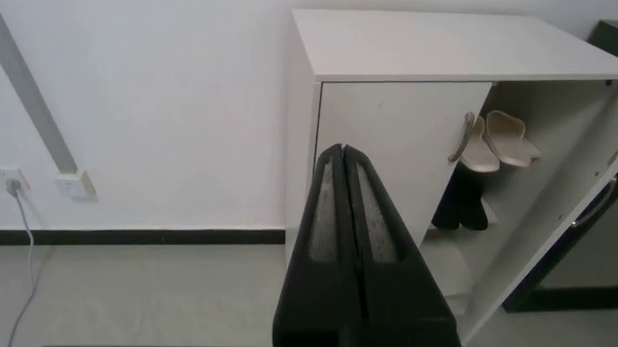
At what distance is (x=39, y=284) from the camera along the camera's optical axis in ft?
2.645

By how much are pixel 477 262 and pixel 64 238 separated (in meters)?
0.982

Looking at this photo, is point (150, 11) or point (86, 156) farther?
point (86, 156)

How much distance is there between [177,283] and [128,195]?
238 millimetres

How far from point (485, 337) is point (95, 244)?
0.981m

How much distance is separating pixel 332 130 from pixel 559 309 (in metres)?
0.861

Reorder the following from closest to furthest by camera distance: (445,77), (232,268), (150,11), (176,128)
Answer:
(445,77) → (150,11) → (176,128) → (232,268)

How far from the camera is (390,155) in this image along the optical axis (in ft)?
1.404

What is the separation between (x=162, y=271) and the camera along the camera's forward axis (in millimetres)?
843

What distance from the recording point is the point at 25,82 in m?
0.590

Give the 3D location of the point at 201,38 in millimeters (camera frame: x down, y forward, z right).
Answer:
(-225, 569, -178)

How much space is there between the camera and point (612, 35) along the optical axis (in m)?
0.574

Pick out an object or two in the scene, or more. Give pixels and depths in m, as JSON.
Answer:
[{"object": "cream slippers", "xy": [502, 141], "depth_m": 0.568}]

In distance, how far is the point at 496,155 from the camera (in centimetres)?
55.1

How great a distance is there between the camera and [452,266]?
0.802m

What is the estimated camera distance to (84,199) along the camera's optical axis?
785 millimetres

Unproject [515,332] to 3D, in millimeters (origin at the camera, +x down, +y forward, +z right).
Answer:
(382, 812, 495)

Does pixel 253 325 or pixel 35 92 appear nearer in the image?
pixel 35 92
